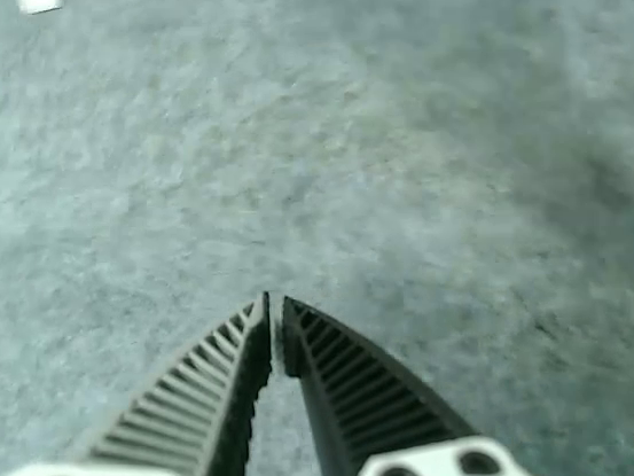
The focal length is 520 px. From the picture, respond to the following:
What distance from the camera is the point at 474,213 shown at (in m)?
0.178

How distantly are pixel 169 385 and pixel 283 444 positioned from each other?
0.281ft

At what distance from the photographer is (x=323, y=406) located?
91 mm

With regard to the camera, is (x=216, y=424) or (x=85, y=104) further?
(x=85, y=104)

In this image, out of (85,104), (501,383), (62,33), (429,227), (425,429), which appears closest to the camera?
(425,429)

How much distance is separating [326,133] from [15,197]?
145 mm

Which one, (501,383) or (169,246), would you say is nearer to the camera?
(501,383)

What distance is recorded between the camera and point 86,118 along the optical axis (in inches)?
9.59

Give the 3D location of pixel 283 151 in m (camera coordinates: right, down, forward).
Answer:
(-0.013, -0.035, 0.208)

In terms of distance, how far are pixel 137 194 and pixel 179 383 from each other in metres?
0.143

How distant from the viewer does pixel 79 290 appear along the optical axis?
21.0cm

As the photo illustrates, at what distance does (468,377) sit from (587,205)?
69 millimetres

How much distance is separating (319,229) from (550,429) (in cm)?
9.8

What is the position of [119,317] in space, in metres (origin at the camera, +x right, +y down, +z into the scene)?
(-0.075, 0.030, 0.201)

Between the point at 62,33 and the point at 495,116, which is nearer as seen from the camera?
the point at 495,116

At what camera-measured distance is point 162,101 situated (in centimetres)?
23.5

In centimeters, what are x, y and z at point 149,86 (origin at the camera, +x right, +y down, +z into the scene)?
(-7.7, -7.0, 24.1)

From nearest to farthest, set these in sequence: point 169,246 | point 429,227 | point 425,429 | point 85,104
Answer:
point 425,429
point 429,227
point 169,246
point 85,104

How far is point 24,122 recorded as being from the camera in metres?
0.253

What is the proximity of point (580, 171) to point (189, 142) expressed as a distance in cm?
15.3

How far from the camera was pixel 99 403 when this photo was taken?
0.624 ft

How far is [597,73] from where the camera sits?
0.604ft

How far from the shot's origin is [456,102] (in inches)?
7.69
